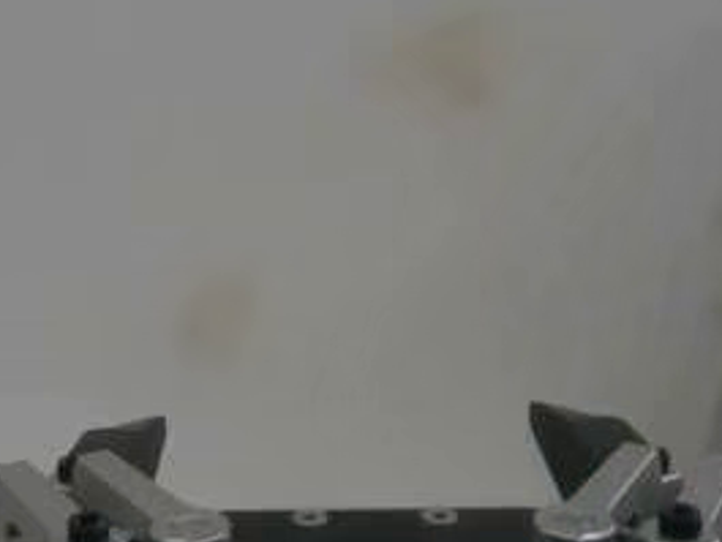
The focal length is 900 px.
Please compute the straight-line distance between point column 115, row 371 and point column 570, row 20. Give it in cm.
roughly 38.6 centimeters
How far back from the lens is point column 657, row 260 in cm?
Roughly 65.4 centimeters from the viewpoint.
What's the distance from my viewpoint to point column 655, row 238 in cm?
About 65.0 centimeters.
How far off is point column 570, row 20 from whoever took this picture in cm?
Approximately 60.4 centimeters.
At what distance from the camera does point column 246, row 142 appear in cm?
About 58.1 centimeters from the camera.
